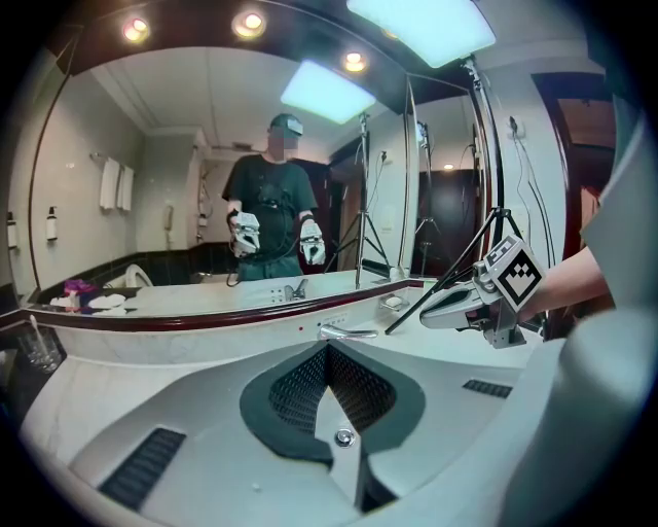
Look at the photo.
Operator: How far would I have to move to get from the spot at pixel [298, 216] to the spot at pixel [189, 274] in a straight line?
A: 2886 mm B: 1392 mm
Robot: B
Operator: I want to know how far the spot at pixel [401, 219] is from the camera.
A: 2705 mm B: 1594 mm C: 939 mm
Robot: C
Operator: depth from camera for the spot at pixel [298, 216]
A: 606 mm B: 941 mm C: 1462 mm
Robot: B
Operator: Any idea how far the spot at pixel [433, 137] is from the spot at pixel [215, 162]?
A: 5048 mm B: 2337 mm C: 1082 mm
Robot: B
